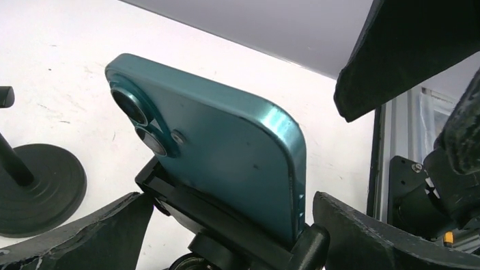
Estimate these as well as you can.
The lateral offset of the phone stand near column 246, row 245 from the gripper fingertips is 0.3 inches right.
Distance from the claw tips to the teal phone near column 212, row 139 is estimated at 2.7 inches.
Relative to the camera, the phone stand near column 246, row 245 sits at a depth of 4.4 inches.
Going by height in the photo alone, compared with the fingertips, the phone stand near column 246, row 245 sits lower.
